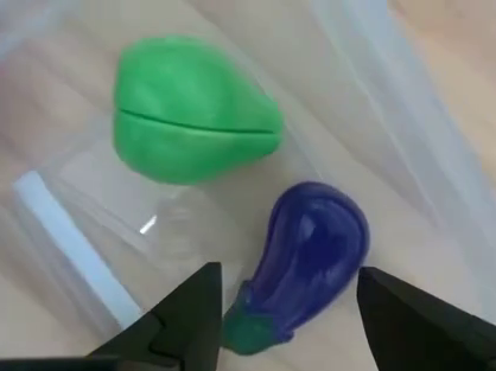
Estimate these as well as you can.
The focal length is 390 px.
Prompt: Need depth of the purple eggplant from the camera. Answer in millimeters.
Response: 134 millimeters.

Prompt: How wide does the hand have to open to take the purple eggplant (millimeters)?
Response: 31 millimeters.

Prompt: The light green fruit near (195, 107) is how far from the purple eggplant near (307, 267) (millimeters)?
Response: 65 millimeters.

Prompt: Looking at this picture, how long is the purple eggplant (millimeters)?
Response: 67 millimeters.

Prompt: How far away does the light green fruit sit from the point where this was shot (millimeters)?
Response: 122 millimeters.

